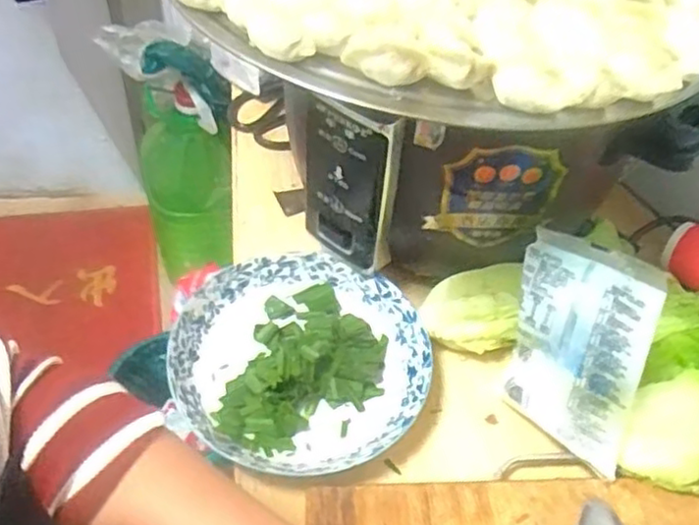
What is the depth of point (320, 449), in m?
0.534
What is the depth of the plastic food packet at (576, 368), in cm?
50.9
